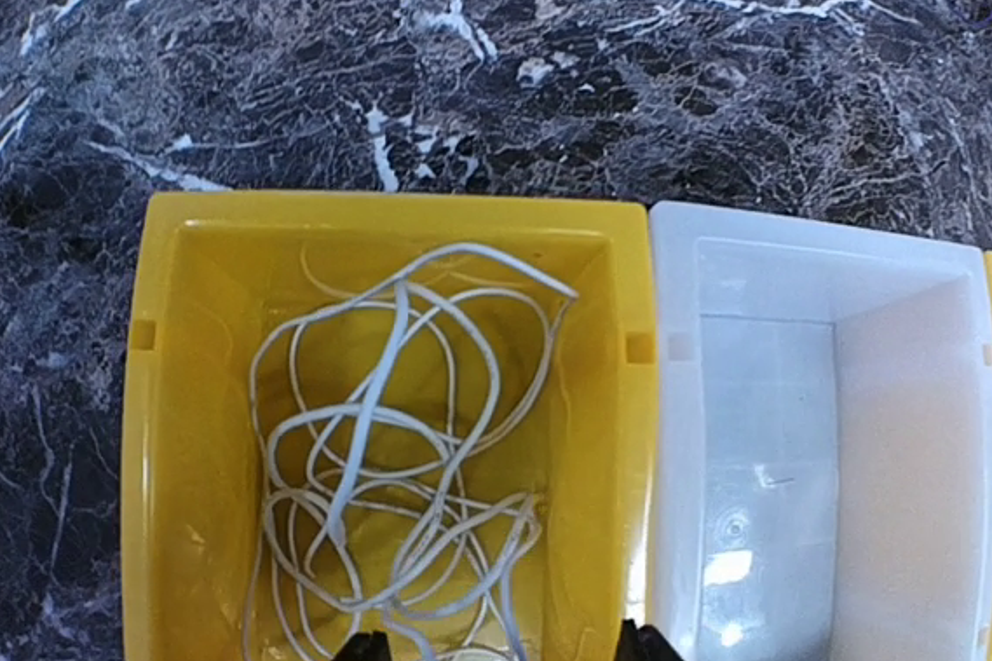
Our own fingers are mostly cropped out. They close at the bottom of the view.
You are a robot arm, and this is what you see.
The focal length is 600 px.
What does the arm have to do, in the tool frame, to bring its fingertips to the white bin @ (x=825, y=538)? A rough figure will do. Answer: Move the gripper 13 centimeters right, 7 centimeters down and 9 centimeters forward.
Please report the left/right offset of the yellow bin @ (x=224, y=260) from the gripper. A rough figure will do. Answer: Around 7 centimeters left.
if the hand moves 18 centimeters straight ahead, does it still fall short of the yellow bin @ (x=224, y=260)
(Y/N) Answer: N
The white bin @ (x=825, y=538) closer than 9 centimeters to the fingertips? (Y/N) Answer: N
